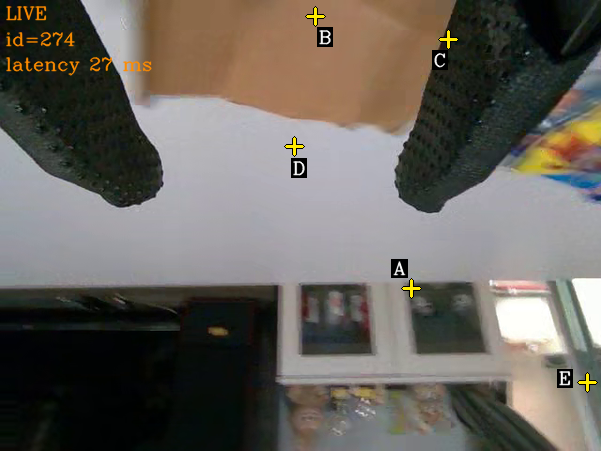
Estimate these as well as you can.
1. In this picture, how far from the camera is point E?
Around 54.3 inches
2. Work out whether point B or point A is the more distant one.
Point A
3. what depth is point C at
Around 2.9 inches
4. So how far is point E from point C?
Around 69.2 inches
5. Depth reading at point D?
Around 13.2 inches
